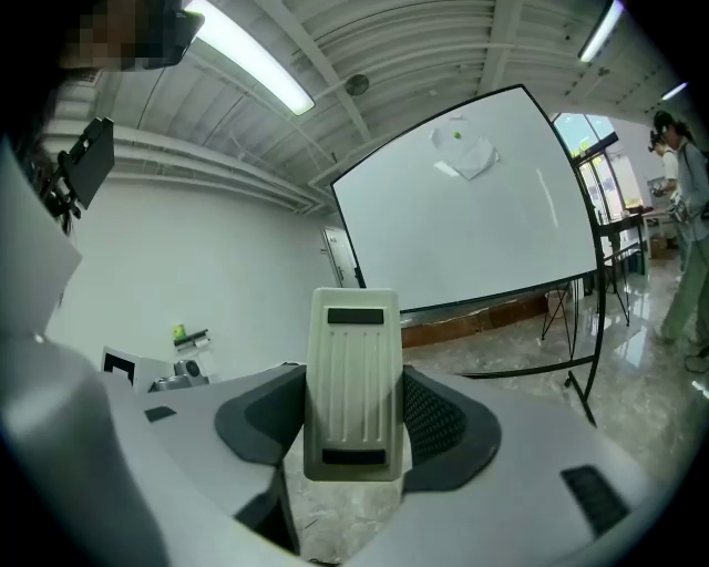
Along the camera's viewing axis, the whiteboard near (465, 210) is 62 centimetres out.
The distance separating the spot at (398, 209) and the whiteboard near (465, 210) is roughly 32 centimetres.
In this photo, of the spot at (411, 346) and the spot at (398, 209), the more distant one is the spot at (411, 346).
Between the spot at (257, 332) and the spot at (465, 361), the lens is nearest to the spot at (465, 361).
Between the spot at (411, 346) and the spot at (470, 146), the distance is 218 centimetres.
